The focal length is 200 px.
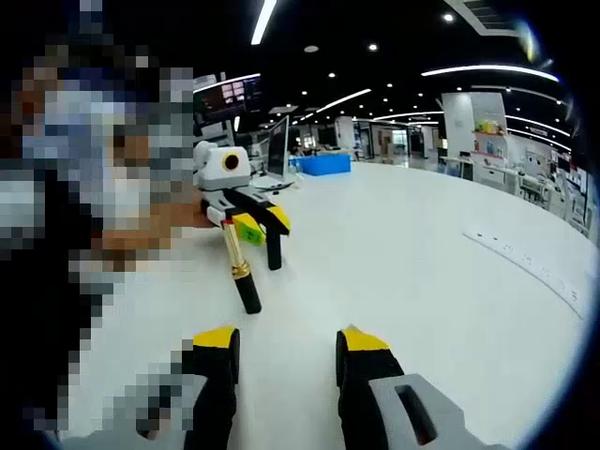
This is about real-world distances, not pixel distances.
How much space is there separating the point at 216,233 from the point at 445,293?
38.9cm

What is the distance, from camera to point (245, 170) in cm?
29.4

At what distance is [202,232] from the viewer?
399 mm

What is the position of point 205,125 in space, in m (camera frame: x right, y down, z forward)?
(-0.727, -0.942, 1.365)

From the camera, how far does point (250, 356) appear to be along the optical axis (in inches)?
5.08

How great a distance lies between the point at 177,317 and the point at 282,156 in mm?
644

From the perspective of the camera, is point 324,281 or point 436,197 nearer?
point 324,281

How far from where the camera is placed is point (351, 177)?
768 millimetres

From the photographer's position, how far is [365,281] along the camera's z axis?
193 millimetres

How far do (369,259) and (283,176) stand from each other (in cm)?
53.2

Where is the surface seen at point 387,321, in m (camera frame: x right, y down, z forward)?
(0.080, 0.071, 0.140)

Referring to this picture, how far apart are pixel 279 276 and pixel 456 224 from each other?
1.079 ft

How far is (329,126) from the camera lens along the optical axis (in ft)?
16.595

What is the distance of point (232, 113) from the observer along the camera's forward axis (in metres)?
1.359

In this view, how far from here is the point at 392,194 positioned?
48.0 cm

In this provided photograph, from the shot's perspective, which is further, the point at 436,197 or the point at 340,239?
the point at 436,197

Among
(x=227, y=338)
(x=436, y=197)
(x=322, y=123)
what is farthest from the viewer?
(x=322, y=123)
